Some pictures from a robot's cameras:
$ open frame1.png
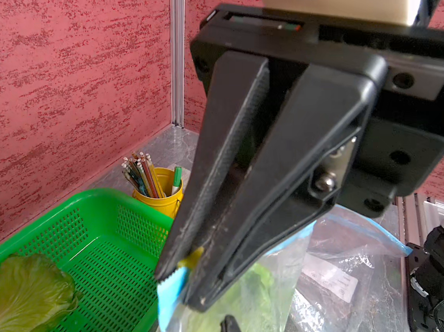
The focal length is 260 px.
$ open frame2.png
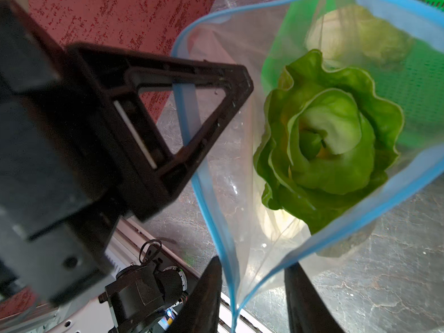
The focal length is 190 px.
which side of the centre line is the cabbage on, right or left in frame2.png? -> right
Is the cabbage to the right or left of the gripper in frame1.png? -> left
